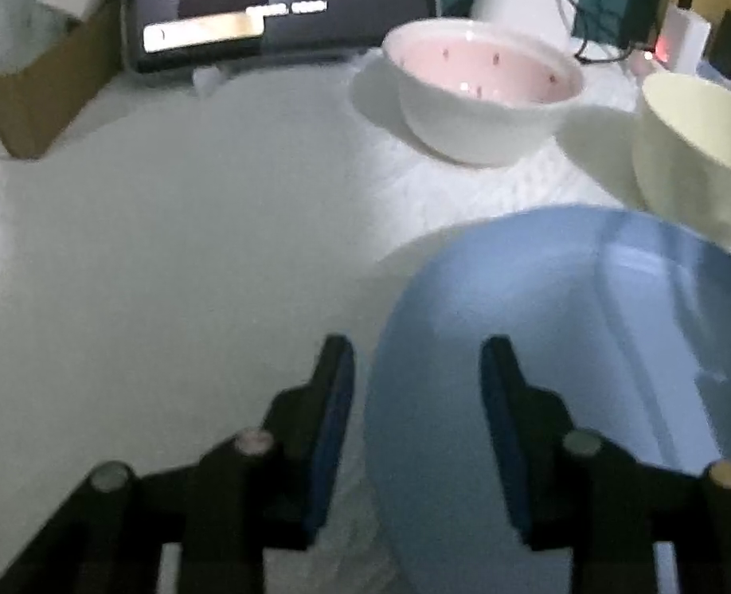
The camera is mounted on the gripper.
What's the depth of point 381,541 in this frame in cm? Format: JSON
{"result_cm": 14.4}
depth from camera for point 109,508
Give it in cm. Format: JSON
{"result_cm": 6.5}
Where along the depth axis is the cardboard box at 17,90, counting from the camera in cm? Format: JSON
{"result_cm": 22.1}
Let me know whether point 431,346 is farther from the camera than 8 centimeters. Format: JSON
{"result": true}
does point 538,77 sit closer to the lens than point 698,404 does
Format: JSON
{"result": false}
